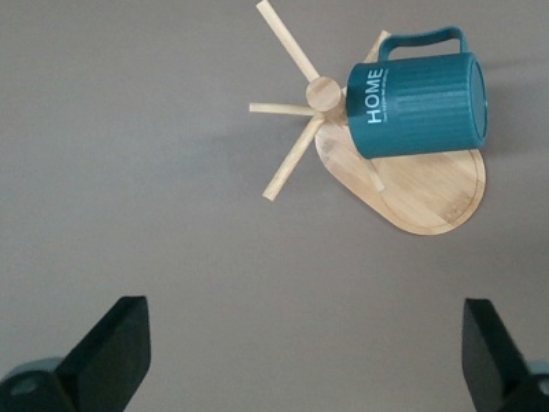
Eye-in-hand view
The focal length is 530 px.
Question: Which horizontal and vertical shift centers the end effector on the small teal ribbed cup at (412, 106), in millimetres? Reply in plain English.
Answer: Shift it 65 millimetres to the right and 59 millimetres up.

Question: After going 600 millimetres forward, am I still short of the small teal ribbed cup at (412, 106)?
Answer: Nope.

